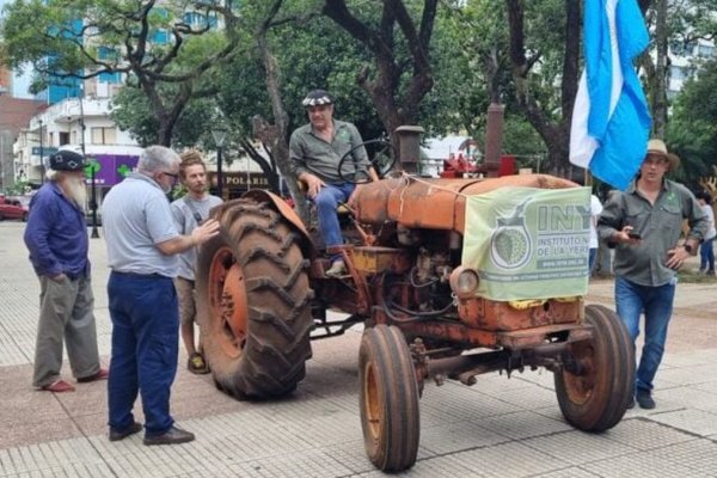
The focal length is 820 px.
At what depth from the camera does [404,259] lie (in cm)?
559

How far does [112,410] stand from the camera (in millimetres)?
5340

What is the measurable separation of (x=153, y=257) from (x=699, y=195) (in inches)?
814

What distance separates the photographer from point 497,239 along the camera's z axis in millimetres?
4621

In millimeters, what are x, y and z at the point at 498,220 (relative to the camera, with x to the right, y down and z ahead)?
(792, -104, 4621)

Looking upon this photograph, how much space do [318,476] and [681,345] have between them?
5339 mm

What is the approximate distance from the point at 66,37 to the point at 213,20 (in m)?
4.37

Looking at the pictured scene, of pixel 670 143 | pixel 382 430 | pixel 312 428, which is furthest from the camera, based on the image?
pixel 670 143

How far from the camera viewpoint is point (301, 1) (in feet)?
69.6

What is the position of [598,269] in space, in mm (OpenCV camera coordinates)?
(4716, 600, 16125)

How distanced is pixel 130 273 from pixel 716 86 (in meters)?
24.5

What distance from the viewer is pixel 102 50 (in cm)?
2606

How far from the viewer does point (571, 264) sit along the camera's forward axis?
4.85 meters

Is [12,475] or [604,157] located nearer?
[12,475]

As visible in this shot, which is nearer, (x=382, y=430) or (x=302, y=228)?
(x=382, y=430)

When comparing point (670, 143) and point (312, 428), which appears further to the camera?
point (670, 143)

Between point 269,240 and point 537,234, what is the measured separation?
7.19 ft

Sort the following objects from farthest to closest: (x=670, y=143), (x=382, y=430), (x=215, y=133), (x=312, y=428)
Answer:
(x=670, y=143) > (x=215, y=133) > (x=312, y=428) > (x=382, y=430)

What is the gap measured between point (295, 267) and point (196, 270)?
5.06 ft

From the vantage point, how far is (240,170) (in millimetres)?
51125

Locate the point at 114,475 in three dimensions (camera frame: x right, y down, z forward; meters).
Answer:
(-1.41, 1.36, 4.73)

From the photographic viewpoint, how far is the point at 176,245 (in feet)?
16.9

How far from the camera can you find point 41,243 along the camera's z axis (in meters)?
6.52
